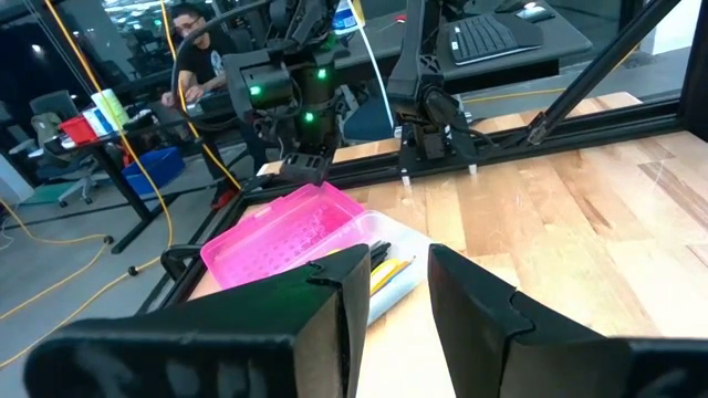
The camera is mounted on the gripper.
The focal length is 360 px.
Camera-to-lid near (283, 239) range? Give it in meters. 0.5
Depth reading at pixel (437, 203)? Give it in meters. 0.5
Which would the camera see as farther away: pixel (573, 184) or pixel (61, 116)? pixel (61, 116)
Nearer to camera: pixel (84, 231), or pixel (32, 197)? pixel (84, 231)
